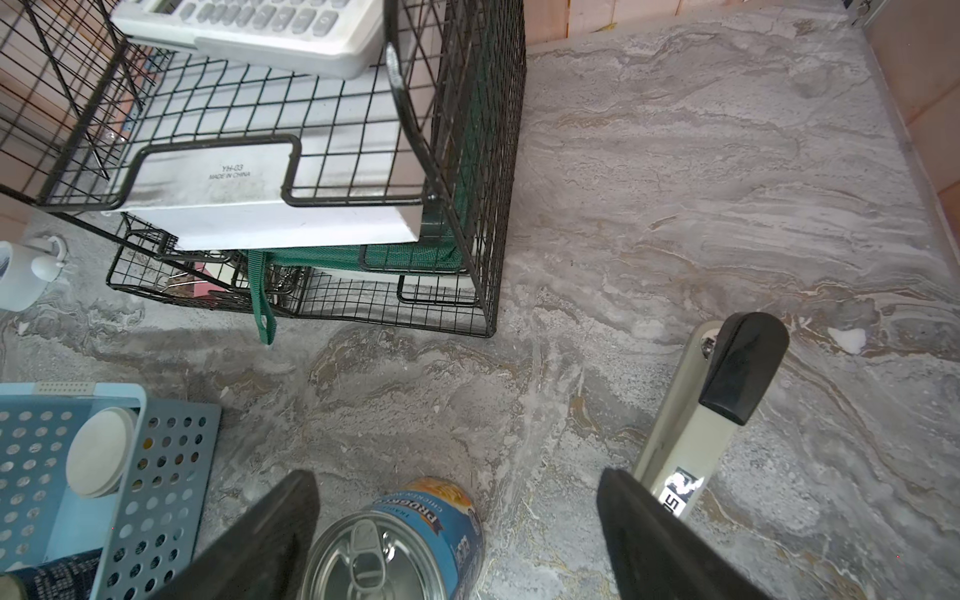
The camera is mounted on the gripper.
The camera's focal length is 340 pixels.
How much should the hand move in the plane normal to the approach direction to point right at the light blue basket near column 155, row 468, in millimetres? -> left: 263 and down: 163
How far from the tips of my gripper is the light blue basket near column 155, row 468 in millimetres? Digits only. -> 335
